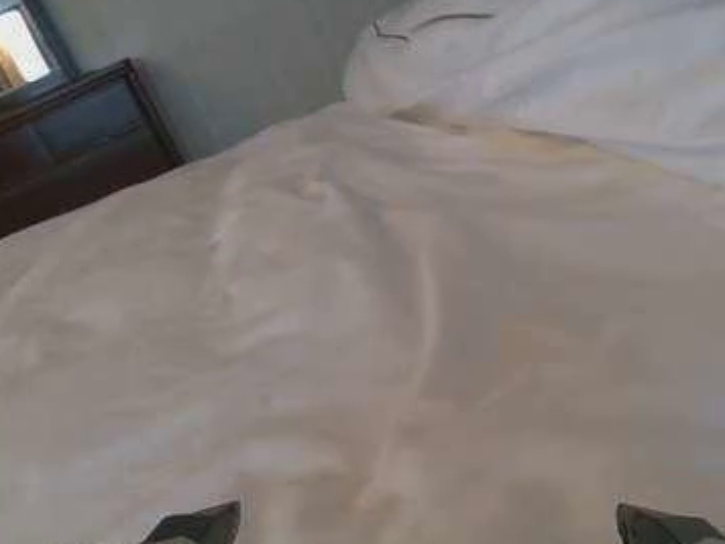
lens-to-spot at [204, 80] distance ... 3338 mm
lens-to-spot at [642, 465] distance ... 235 mm
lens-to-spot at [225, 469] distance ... 356 mm
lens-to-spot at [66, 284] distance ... 839 mm
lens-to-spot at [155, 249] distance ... 817 mm
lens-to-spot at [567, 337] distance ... 329 mm
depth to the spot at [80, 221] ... 1265 mm
